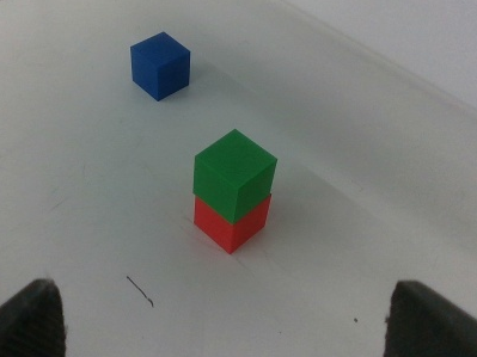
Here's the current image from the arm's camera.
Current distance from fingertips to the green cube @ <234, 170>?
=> 33.2 centimetres
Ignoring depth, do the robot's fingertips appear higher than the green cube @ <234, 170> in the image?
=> no
